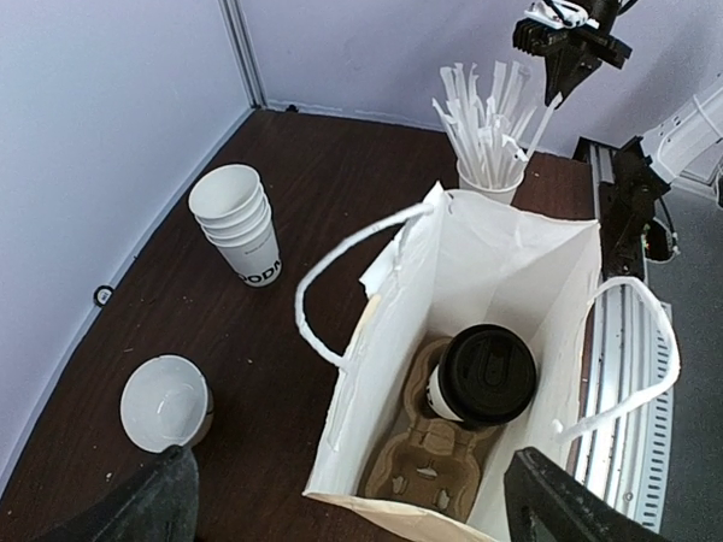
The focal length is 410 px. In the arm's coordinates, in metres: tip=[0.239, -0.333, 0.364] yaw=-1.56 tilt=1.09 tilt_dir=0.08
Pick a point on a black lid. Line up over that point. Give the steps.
Black lid: pixel (486, 366)
Spot straight below the gripper: (377, 500)
Error right in the picture ≈ 0.084 m
Error up in the picture ≈ 0.113 m
Picture right, in the arm's axes = (cos(yaw), sin(yaw)) = (cos(-1.56), sin(-1.56)) = (0.011, -1.000)
Picture up, in the arm's axes = (-sin(yaw), cos(yaw)) = (1.000, 0.011)
Move = error right × picture right + error up × picture up = 0.084 × (0.011, -1.000) + 0.113 × (1.000, 0.011) = (0.114, -0.083) m
New position = tip + move = (0.239, -0.333) + (0.114, -0.083) = (0.353, -0.416) m
Length of the move = √(0.114² + (-0.083)²) = 0.141 m
Lined up to begin with (within 0.02 m)? 0.141 ≥ 0.02, so no
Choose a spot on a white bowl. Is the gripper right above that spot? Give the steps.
White bowl: pixel (166, 404)
Spot straight below the gripper: (377, 500)
Error right in the picture ≈ -0.273 m
Error up in the picture ≈ 0.121 m
Picture right, in the arm's axes = (cos(yaw), sin(yaw)) = (cos(-1.56), sin(-1.56)) = (0.011, -1.000)
Picture up, in the arm's axes = (-sin(yaw), cos(yaw)) = (1.000, 0.011)
Move = error right × picture right + error up × picture up = -0.273 × (0.011, -1.000) + 0.121 × (1.000, 0.011) = (0.118, 0.274) m
New position = tip + move = (0.239, -0.333) + (0.118, 0.274) = (0.357, -0.059) m
Length of the move = √(0.118² + 0.274²) = 0.298 m
Lined up (within 0.02 m)? 0.298 ≥ 0.02, so no
